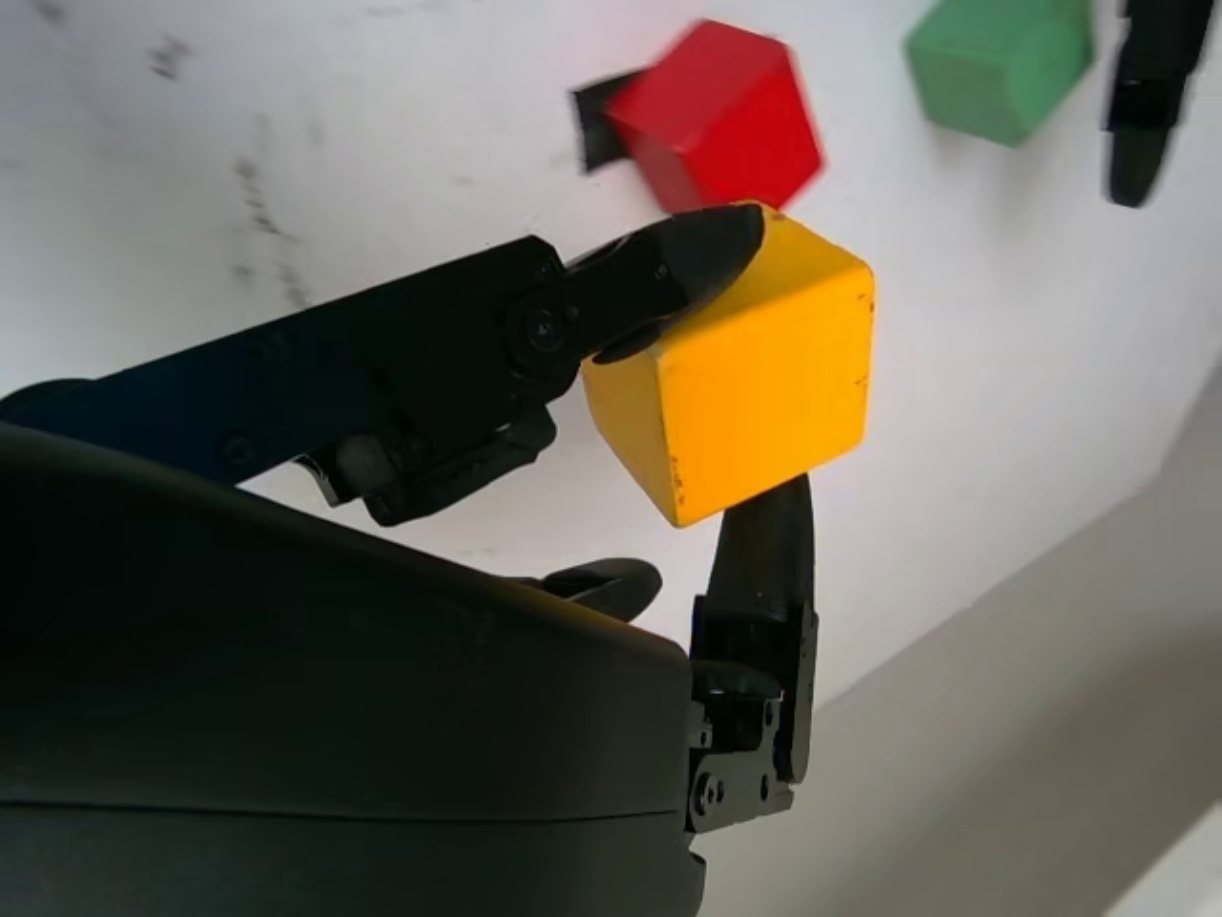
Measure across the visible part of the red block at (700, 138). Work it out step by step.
Real size: about 5.8 cm
Endpoints: (644, 173), (797, 80)
Size in pixels = sqrt((797 - 644)^2 + (173 - 80)^2) = 179 px
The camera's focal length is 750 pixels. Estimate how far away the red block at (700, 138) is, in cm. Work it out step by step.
Depth = focal length * real size / size in pixels = 750 * 5.8 / 179 = 24.3 cm
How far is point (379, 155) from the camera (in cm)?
22.5
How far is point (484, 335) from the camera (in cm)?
8.7
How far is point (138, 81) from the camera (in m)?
0.185
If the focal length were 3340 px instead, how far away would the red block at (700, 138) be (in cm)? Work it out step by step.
Depth = focal length * real size / size in pixels = 3340 * 5.8 / 179 = 108.2 cm
